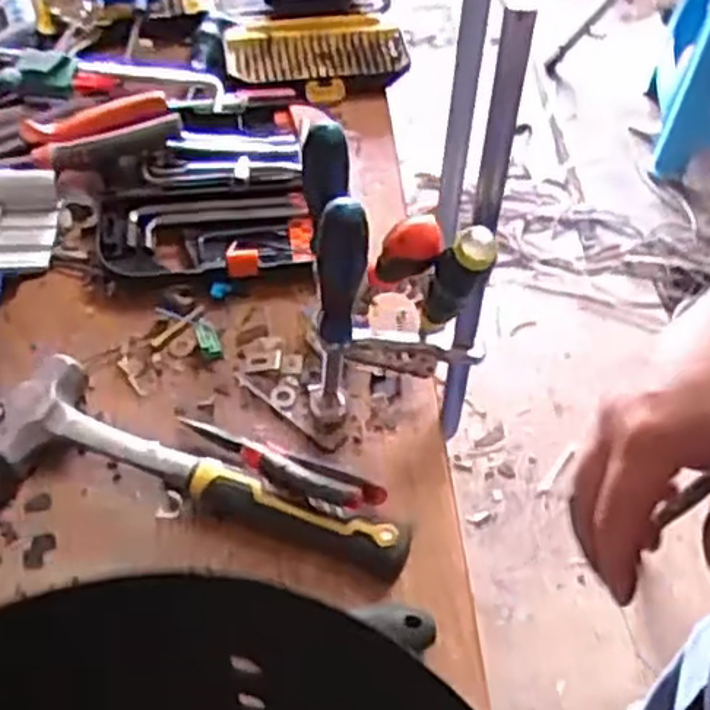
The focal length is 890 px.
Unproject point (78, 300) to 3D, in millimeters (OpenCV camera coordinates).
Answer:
(-224, -44, 719)

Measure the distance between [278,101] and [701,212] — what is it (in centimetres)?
107.7

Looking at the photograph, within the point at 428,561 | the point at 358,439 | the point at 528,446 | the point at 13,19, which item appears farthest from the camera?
the point at 528,446

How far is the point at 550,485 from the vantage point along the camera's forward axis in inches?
53.19

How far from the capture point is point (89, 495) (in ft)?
2.01

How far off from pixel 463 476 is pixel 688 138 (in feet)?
2.54

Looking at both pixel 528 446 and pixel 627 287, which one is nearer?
pixel 528 446

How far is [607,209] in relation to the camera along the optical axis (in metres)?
1.66

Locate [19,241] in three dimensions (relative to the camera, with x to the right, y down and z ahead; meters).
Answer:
(-0.234, -0.079, 0.621)

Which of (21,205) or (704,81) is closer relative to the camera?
(21,205)

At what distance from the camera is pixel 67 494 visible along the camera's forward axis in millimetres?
613

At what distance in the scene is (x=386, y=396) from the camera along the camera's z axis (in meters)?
0.66

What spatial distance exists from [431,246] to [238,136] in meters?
0.34

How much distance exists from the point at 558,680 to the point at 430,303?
32.27 inches

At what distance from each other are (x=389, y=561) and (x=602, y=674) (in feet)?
2.48

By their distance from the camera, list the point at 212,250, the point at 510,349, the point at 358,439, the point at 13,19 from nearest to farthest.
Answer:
the point at 358,439 < the point at 212,250 < the point at 13,19 < the point at 510,349

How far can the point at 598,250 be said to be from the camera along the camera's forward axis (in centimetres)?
159.5

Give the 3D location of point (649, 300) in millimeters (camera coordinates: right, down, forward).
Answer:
(506, -94, 1533)

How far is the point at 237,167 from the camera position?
768 millimetres

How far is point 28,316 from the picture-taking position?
2.294 feet

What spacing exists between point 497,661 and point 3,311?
0.81 metres

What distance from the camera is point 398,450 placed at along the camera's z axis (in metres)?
0.64

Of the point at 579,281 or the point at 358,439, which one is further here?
the point at 579,281
